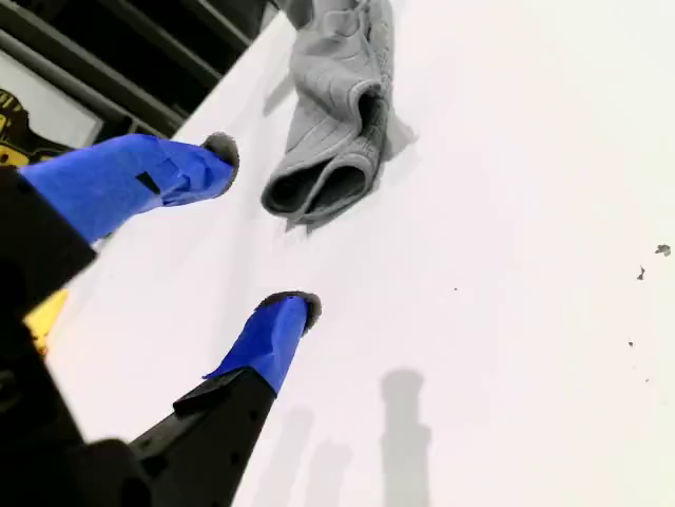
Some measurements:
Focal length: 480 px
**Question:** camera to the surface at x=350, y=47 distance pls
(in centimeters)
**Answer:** 32.5 cm

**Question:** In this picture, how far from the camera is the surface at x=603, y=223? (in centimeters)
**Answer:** 15.8 cm

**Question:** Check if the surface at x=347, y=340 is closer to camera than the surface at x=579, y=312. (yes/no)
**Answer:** no

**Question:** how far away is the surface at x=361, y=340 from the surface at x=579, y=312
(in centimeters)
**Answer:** 9.7 cm

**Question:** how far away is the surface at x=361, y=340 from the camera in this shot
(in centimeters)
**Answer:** 21.8 cm

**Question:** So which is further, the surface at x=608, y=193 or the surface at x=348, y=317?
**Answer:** the surface at x=348, y=317

